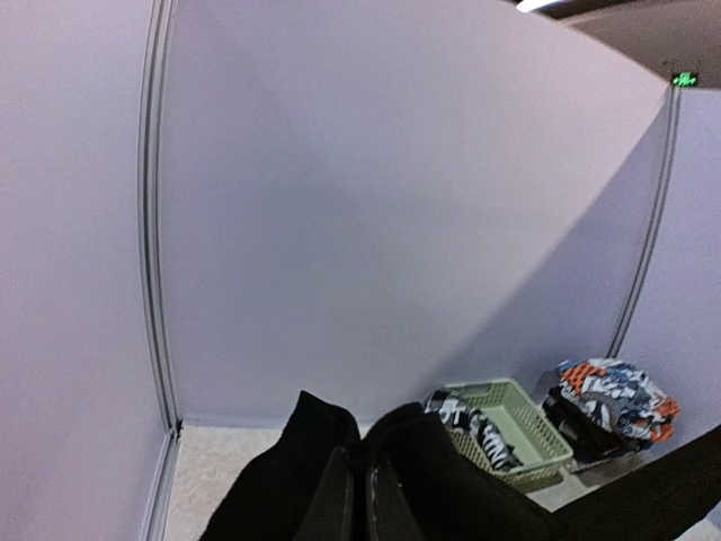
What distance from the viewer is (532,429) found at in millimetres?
791

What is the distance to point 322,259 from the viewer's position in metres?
0.704

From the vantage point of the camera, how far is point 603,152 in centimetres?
74.6

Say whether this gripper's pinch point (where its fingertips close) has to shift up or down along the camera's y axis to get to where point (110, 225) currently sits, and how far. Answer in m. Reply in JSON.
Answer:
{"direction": "up", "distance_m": 0.108}

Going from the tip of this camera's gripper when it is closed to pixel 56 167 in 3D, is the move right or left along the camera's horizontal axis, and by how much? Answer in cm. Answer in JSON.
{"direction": "left", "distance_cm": 31.0}

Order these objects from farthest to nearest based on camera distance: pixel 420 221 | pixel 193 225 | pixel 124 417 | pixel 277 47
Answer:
1. pixel 420 221
2. pixel 193 225
3. pixel 277 47
4. pixel 124 417

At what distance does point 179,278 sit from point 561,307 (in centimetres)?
87.0

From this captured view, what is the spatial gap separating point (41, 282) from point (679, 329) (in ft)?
4.072

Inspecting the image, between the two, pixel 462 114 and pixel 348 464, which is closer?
pixel 348 464

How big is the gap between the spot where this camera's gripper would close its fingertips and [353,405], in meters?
0.785

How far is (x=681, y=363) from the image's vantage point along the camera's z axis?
72.5 centimetres

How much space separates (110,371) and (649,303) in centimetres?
123.9

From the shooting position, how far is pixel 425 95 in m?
0.637

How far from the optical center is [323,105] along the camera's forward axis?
613 mm

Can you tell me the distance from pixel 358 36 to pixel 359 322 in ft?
1.770

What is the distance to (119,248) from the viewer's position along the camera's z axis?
0.510m

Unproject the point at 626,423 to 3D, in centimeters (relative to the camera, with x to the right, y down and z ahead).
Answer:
(54.2, 31.9, 59.7)

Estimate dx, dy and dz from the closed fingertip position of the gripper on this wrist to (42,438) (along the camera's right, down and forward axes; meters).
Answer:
(-0.312, 0.119, 0.170)

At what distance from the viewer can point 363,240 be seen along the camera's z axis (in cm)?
70.8

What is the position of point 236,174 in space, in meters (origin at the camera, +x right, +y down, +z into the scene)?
(-0.208, -0.155, 0.623)

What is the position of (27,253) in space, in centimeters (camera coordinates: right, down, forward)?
(-30.4, -1.1, 26.3)

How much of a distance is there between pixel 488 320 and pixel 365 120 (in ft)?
1.670

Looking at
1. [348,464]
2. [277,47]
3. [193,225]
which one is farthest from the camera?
[193,225]

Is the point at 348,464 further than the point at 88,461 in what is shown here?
No

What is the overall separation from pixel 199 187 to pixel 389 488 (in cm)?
64.0

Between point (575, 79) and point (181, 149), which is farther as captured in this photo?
point (575, 79)

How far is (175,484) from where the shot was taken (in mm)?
582
